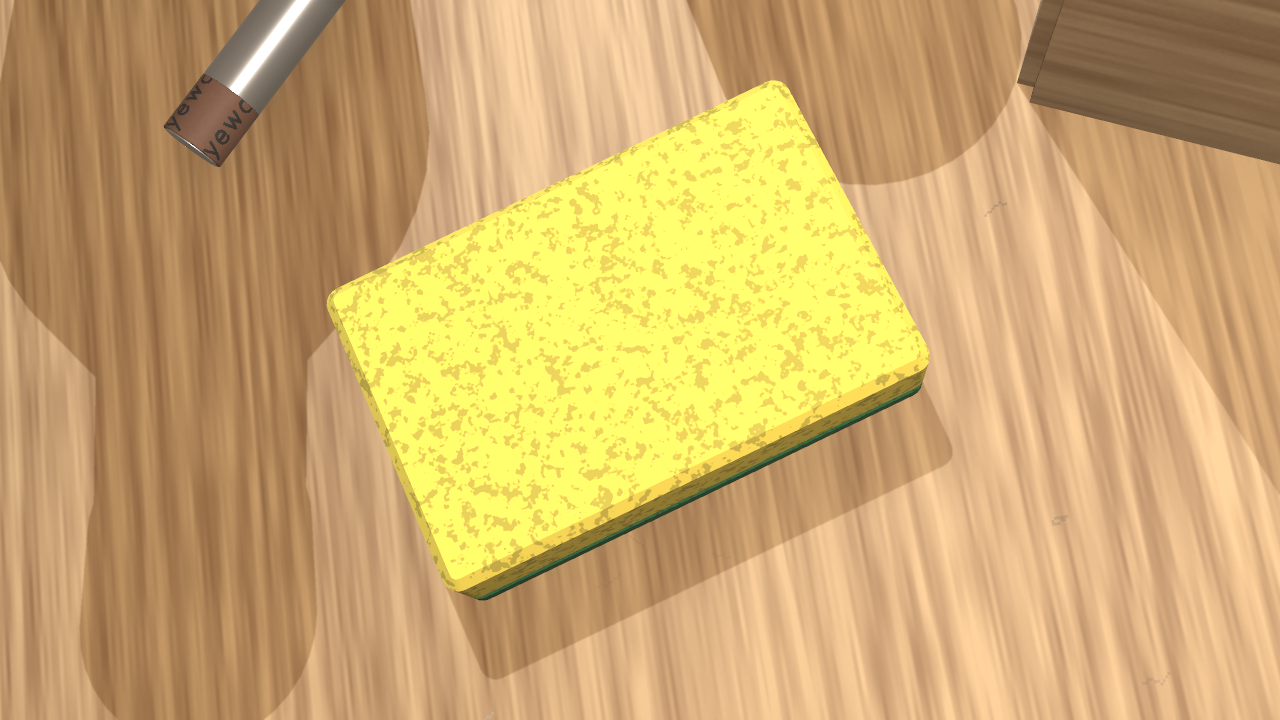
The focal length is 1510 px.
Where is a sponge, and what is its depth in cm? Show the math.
Pixel: (626, 342)
Edges: (390, 454), (862, 227)
Apparent span = sqrt((862 - 390)**2 + (454 - 227)**2) = 524 px
Physical span ~ 9.9 cm
Distance from the camera = focal length * physical span / apparent span = 1510 * 9.9 / 524 = 28.5 cm
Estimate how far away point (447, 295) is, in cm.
29.2
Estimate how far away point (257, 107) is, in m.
0.324
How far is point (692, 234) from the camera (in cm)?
28.9
